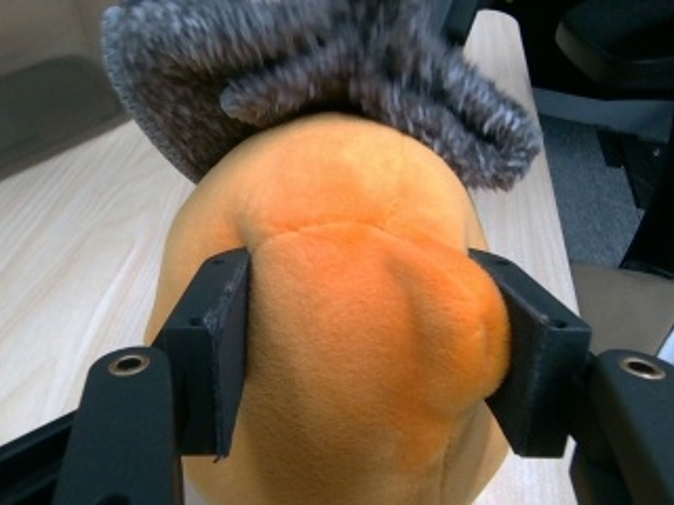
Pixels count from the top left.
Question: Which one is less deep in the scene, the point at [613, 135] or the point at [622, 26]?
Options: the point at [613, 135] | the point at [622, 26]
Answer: the point at [622, 26]

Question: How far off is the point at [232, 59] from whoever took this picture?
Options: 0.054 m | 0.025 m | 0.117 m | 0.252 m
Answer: 0.117 m

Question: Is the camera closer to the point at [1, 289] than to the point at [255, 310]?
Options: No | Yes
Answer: No

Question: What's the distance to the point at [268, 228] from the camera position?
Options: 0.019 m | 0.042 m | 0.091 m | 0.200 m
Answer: 0.091 m

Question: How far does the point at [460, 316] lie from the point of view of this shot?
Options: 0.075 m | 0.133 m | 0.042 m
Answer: 0.075 m

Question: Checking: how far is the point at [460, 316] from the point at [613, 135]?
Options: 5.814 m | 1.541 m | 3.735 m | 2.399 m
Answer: 1.541 m

